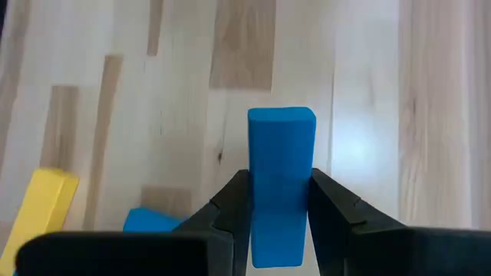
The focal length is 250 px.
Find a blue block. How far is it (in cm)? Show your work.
Pixel: (281, 126)
Edge pixels: (253, 188), (308, 186)
Size in the image = sqrt((308 - 253)^2 + (188 - 186)^2) = 55 px
Real size ≈ 2.0 cm
Depth = focal length * real size / size in the image = 250 * 2.0 / 55 = 9.1 cm
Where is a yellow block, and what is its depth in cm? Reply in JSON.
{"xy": [54, 184], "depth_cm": 17.6}
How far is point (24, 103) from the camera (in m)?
0.20
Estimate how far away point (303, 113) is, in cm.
8.8
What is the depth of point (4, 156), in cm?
20.0
